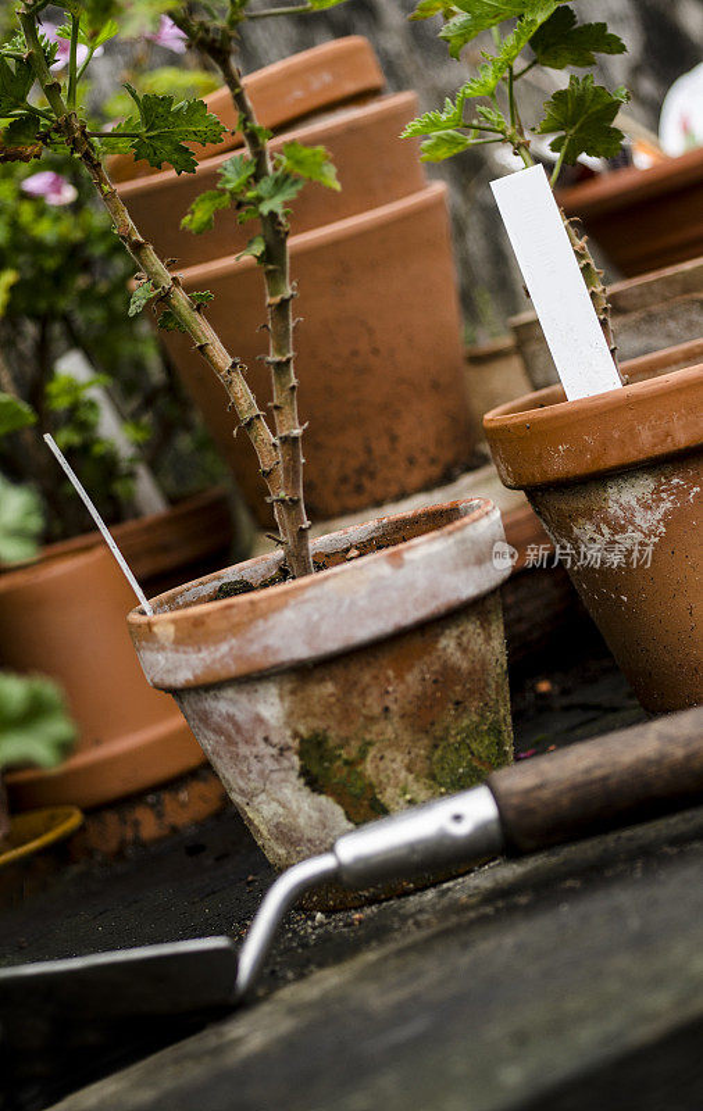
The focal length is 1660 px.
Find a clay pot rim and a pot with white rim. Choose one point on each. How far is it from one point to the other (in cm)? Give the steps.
Clay pot rim: pixel (323, 599), depth ≈ 56.1 cm
Pot with white rim: pixel (342, 674), depth ≈ 57.2 cm
Gap across the image ≈ 2.7 cm
Depth gap = 57.2 − 56.1 = 1.1 cm
Total distance = √(gap across the image² + depth gap²) = √(2.7² + 1.1²) = 2.9 cm
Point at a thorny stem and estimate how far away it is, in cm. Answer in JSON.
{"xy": [275, 310], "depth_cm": 57.6}
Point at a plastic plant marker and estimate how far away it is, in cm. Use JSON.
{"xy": [555, 282], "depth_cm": 63.4}
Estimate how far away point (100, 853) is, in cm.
83.0
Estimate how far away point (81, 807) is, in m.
0.83
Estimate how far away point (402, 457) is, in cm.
81.4
